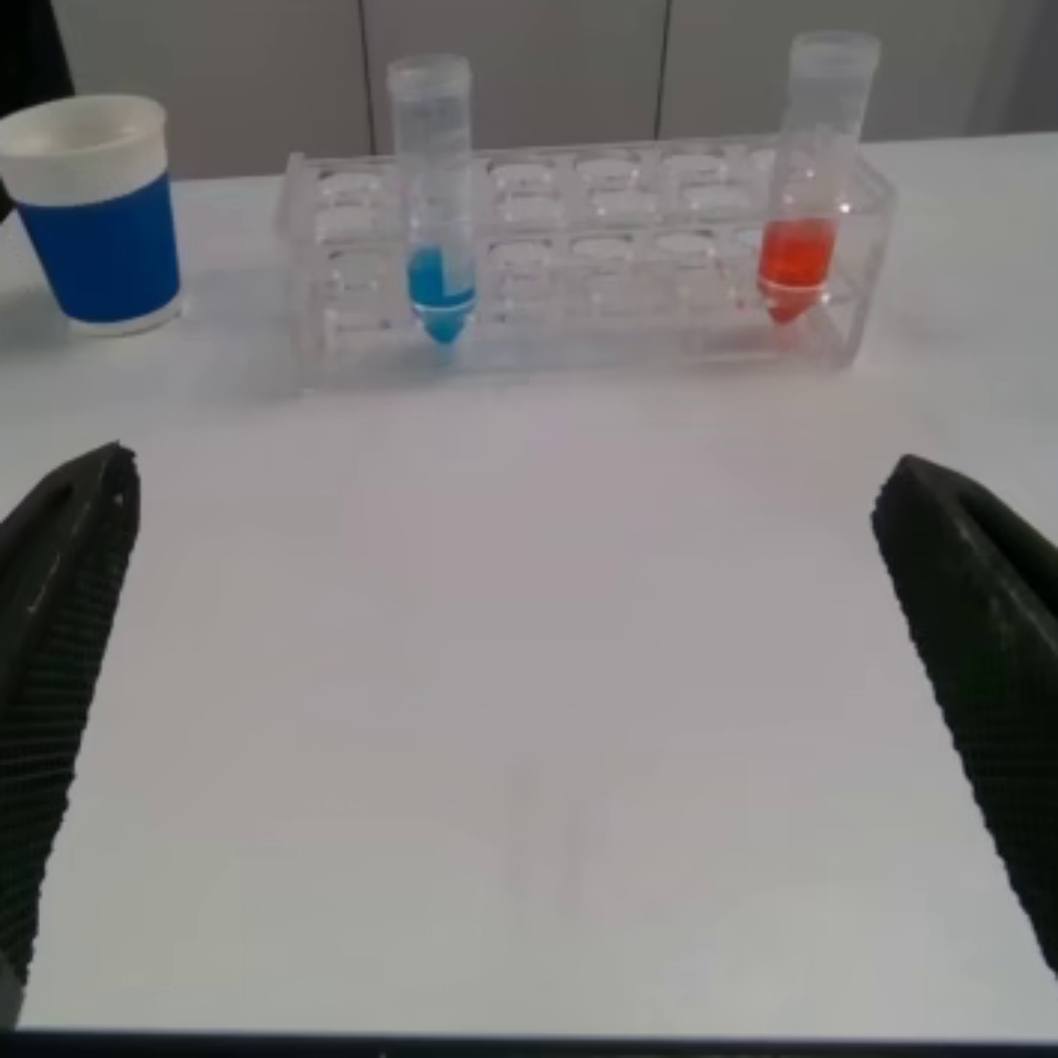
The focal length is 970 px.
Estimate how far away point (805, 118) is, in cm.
36.0
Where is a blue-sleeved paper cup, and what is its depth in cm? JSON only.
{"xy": [64, 162], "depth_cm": 39.7}
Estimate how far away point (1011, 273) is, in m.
0.458
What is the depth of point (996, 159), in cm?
55.5
